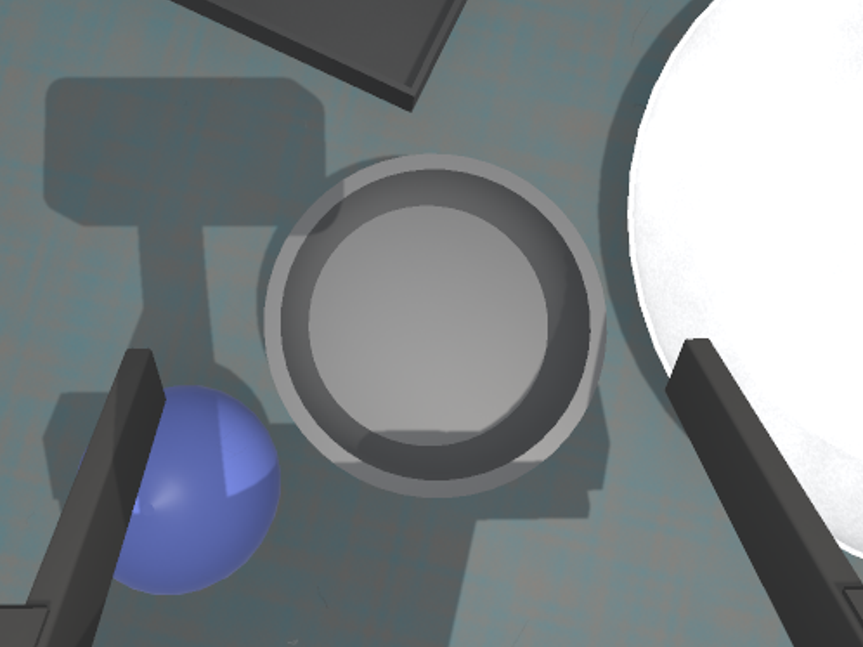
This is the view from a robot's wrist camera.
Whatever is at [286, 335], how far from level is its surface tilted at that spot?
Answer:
about 78°
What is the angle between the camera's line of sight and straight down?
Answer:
about 6°
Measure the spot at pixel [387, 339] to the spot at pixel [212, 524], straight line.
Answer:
about 6.0 cm
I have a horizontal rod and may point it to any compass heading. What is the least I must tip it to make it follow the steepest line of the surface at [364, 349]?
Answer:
about 0°
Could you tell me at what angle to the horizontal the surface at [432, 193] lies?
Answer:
about 69°
